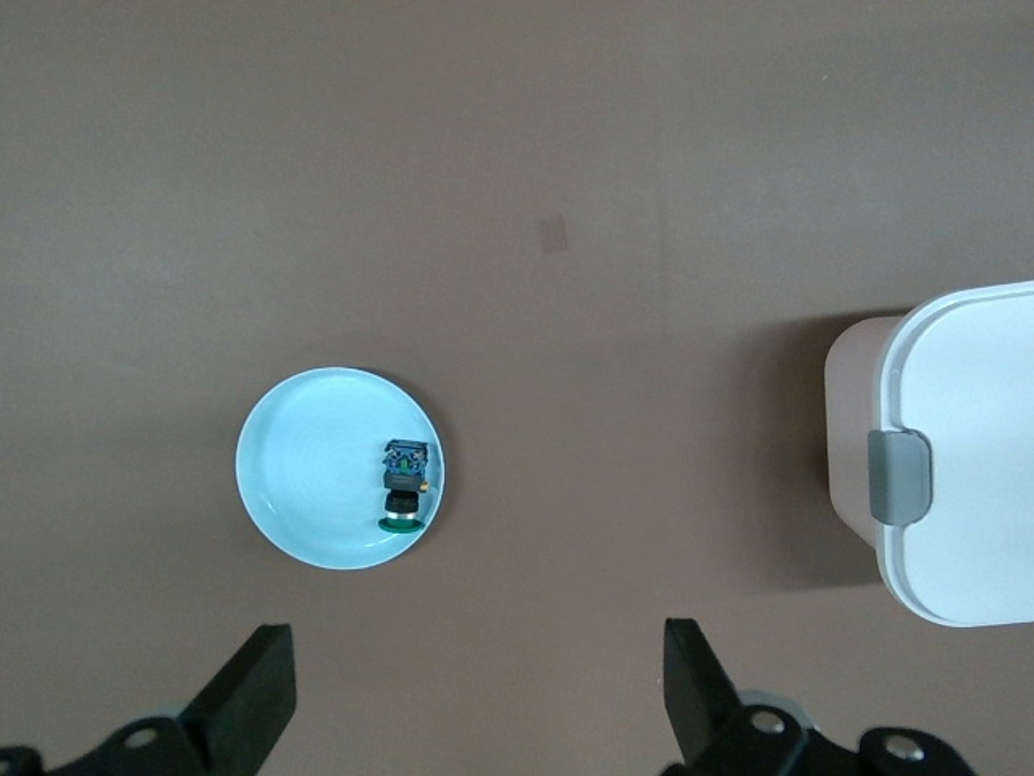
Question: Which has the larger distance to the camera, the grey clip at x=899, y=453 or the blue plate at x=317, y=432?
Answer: The blue plate

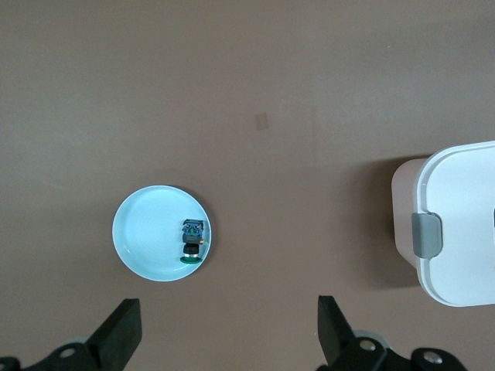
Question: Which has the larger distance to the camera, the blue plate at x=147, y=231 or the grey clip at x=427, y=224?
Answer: The blue plate

